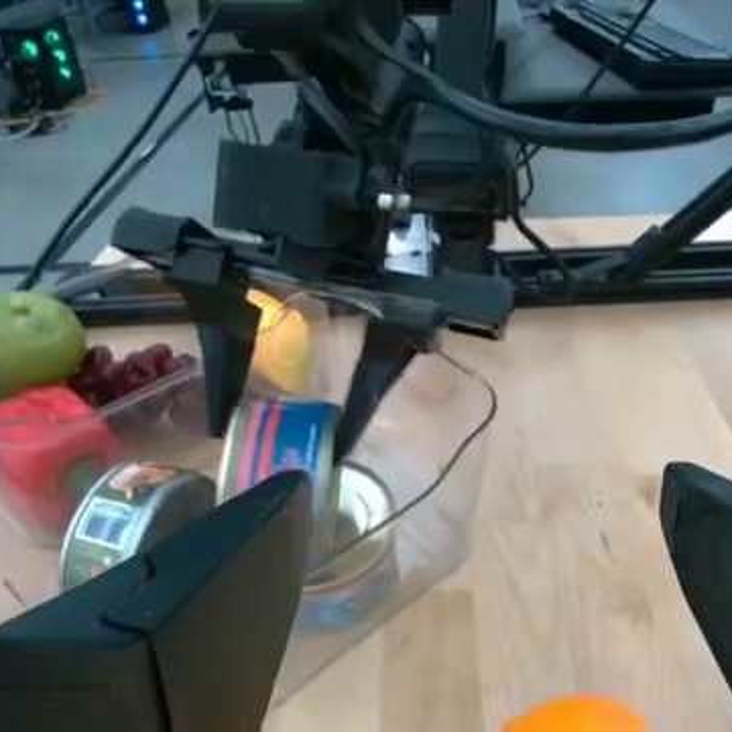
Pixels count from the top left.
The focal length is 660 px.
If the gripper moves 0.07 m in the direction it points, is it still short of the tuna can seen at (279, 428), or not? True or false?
true
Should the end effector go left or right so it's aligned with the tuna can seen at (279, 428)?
Left, no doubt.
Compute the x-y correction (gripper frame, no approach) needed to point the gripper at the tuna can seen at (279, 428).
It's 0.073 m left and 0.064 m down.
